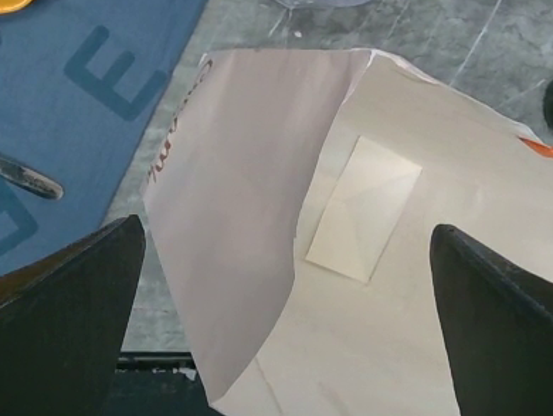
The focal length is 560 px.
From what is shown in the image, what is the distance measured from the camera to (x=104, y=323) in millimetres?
126

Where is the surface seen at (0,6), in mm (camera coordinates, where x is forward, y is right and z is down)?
(335, -167, -122)

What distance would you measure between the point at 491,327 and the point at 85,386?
3.18 inches

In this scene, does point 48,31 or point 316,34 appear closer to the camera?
point 48,31

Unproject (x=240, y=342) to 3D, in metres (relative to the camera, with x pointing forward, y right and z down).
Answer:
(0.169, -0.010, 0.040)

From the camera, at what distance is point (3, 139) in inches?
14.44

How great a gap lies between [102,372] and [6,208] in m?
0.287

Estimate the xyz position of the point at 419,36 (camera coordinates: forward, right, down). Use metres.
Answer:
(0.446, 0.119, -0.143)

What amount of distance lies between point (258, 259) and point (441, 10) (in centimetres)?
35.5

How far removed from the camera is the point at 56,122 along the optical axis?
0.374 metres

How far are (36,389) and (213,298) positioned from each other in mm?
96

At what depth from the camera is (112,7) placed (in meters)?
0.369

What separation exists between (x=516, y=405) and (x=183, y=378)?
38.6cm

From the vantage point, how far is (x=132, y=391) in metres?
0.434

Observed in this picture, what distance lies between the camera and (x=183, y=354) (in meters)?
0.444

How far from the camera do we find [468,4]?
17.90 inches

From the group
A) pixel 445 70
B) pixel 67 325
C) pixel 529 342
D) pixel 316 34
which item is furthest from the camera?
pixel 445 70

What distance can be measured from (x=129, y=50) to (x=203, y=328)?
0.252 meters

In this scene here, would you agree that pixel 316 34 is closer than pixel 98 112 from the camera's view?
No

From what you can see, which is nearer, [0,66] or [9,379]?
[9,379]

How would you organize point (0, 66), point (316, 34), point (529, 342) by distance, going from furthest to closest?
point (316, 34) → point (0, 66) → point (529, 342)

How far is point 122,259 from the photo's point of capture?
13.7cm

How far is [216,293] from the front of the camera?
0.191 m
